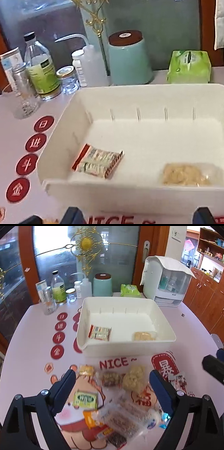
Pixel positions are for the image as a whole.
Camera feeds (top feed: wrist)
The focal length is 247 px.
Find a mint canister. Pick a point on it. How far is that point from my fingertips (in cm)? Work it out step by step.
Where the fingertips would meet: pixel (139, 215), depth ≈ 12.9 cm
Mint canister: pixel (131, 58), depth ≈ 58.2 cm
Ahead = object depth - fingertip depth = 58.2 - 12.9 = 45.3 cm
Right of the fingertips ≈ -1.6 cm
Down from the fingertips ≈ -25.7 cm
Total distance = sqrt(ahead^2 + right^2 + down^2) = sqrt(45.3^2 + (-1.6)^2 + (-25.7)^2) = 52.1 cm
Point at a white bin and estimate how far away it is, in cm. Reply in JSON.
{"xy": [217, 197], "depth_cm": 31.5}
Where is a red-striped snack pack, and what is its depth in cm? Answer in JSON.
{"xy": [99, 161], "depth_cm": 45.3}
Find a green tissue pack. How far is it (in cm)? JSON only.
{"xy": [189, 66], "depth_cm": 55.0}
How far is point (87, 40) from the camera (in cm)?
66.4
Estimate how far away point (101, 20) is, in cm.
62.1
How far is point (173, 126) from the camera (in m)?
0.511
